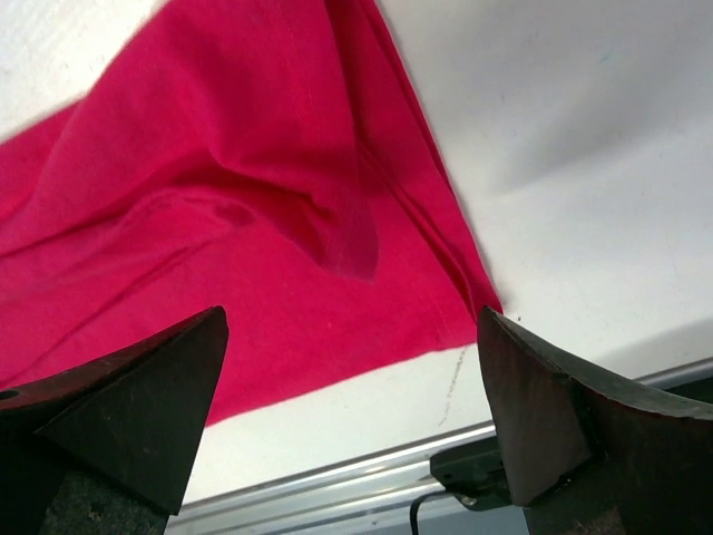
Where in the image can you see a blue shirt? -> This photo doesn't show any blue shirt.
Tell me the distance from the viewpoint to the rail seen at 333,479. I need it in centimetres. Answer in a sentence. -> From where the picture was taken, the rail seen at 333,479 is about 33.4 centimeters away.
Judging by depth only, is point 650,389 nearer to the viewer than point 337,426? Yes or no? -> yes
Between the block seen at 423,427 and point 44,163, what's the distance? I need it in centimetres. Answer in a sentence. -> I can't find the block in this picture.
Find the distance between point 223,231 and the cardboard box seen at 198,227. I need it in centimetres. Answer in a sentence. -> There isn't a cardboard box in this view.
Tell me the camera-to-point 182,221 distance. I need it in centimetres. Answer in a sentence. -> The distance from the camera to point 182,221 is 20.1 centimeters.
